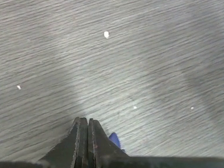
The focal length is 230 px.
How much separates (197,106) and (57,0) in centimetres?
14.6

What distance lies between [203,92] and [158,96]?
0.044m

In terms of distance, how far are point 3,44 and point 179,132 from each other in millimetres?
157

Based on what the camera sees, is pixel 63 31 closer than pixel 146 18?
Yes

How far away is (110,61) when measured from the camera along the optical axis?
0.614ft

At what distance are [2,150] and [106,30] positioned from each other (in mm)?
121

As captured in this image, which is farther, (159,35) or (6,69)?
(159,35)

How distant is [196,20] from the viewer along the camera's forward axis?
215 millimetres

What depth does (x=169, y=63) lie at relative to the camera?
7.96 inches

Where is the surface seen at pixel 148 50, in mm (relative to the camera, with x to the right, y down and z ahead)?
(31, -28, 198)

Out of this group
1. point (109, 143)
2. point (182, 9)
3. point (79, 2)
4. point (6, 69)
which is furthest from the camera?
point (182, 9)

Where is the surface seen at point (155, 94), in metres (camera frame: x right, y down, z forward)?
(0.036, 0.009, 0.195)

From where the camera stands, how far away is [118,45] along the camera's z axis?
0.191 m

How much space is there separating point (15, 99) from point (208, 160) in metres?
0.153

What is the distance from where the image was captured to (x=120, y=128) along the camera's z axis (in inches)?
7.20

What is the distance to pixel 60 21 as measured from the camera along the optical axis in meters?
0.179

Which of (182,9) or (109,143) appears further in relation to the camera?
(182,9)

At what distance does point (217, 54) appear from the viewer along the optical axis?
0.218 m

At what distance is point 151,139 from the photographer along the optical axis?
18.9 cm

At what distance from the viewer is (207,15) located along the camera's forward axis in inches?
8.63

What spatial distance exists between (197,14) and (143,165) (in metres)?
0.209

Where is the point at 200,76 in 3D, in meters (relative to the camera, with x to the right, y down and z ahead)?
(0.077, -0.006, 0.210)

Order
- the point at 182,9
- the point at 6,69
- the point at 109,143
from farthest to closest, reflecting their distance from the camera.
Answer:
the point at 182,9, the point at 6,69, the point at 109,143
